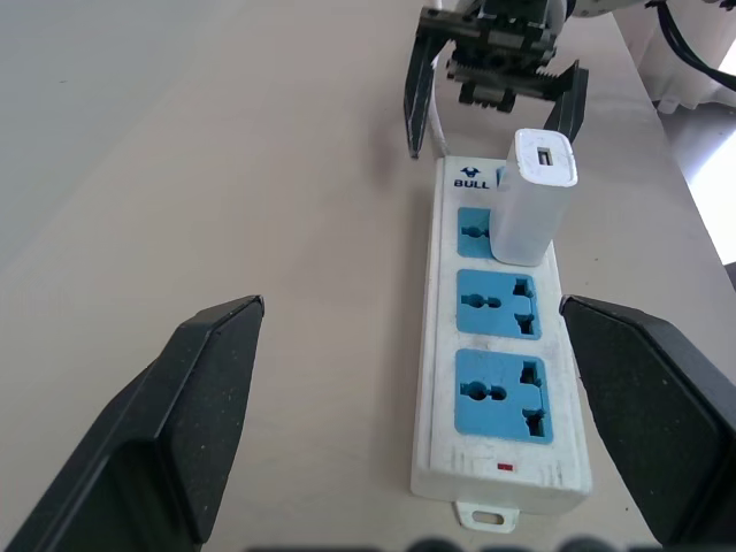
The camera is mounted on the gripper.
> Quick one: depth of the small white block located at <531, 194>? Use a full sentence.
The small white block located at <531, 194> has a depth from the camera of 17.0 centimeters.
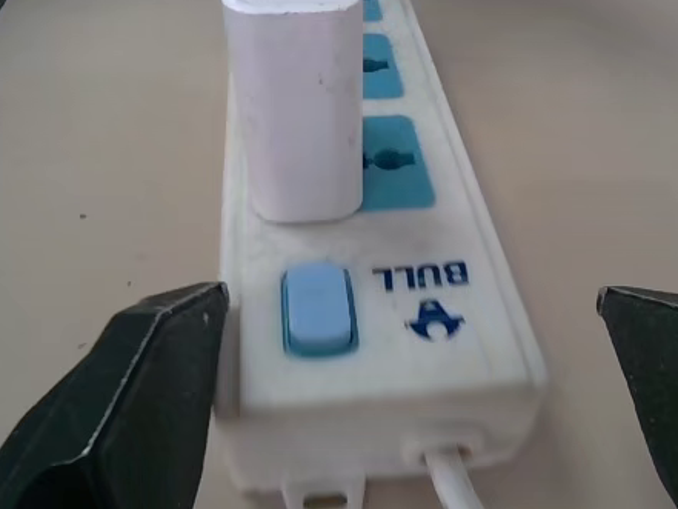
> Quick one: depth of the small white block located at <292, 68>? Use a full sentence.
The small white block located at <292, 68> has a depth from the camera of 10.0 centimeters.
